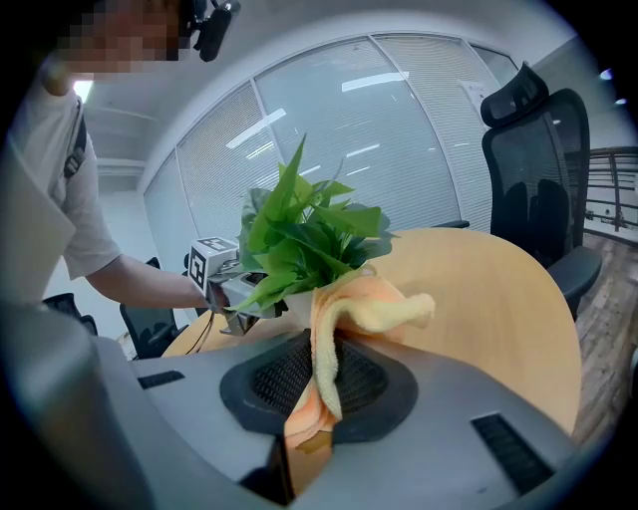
### camera distance: the surface at <222, 174> less than the surface at <294, 367>? Reply YES or NO.
NO.

### How far off is the surface at <179, 234> from whoever took this picture?
1.366 m.

### Let me know whether the surface at <219, 274> is farther from the camera than 0.12 m. Reply YES or NO.
YES.

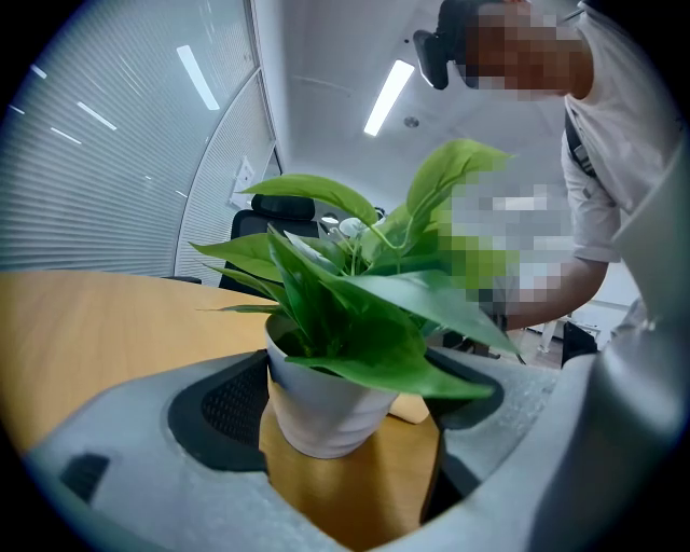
### camera distance: the surface at <221, 362> less than the surface at <243, 217>? Reply YES or NO.
YES.

### How far off is the white flower pot at pixel <325, 404> from whoever took this picture?
0.078 m.

### Let me know whether the surface at <246, 217> is farther from the camera than 2 m. Reply YES or NO.
NO.

